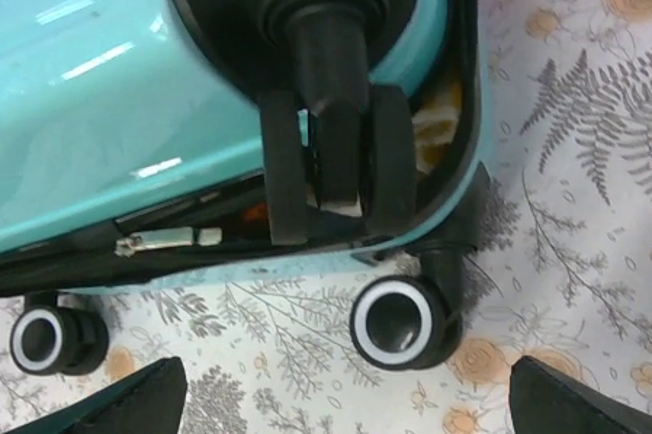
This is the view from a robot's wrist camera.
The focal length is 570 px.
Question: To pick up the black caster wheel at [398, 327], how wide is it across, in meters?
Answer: 0.056

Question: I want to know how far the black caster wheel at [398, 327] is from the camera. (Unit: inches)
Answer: 12.5

